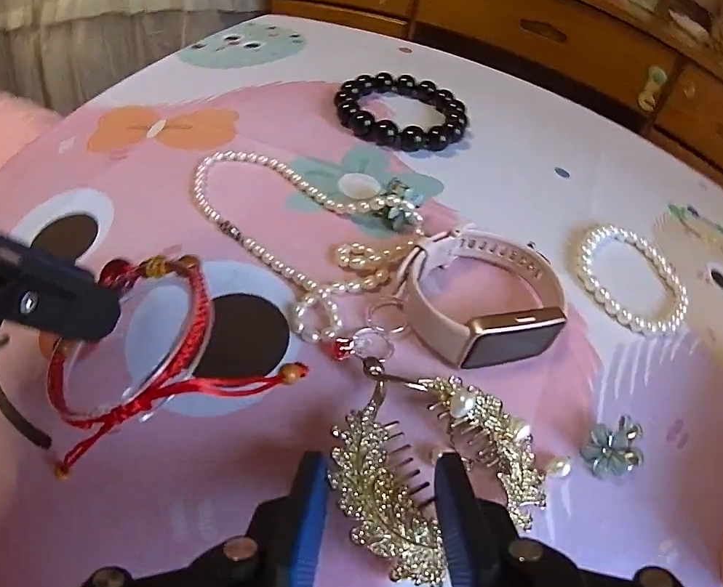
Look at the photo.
> Say how far the surface at (324, 563) is from the surface at (46, 476).
10.1 cm
> The surface at (324, 563) — depth?
11.3 cm
> Is it the surface at (326, 149) or the surface at (579, 527) that's closer to the camera?
the surface at (579, 527)
> Out of the surface at (645, 150) and the surface at (46, 476), which is closer in?
the surface at (46, 476)
> Quick one: depth of the surface at (282, 315)?
16.7 cm
> At what distance from the camera does the surface at (107, 60) appear?
99.5 cm
> What distance separates the surface at (282, 315) from the surface at (326, 149)?
11.6 cm
